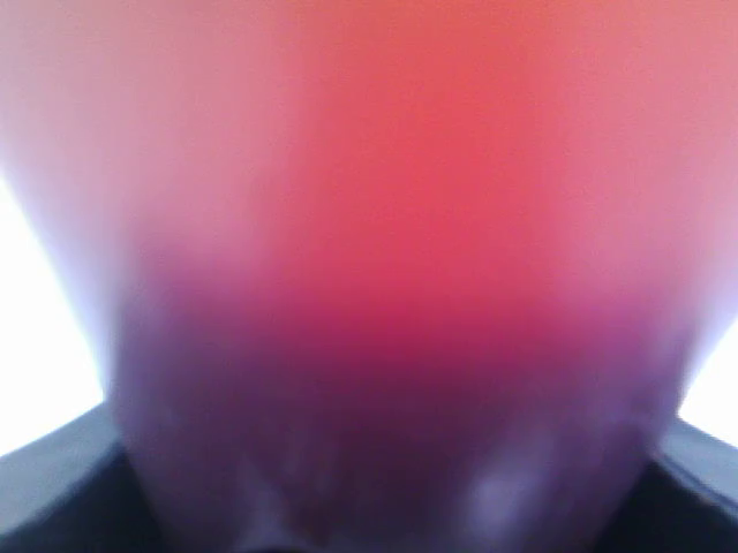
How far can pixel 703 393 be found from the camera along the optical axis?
131 mm

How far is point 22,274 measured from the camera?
169mm

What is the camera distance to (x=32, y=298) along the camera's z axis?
6.40 inches

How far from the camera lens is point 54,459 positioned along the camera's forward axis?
0.073 meters
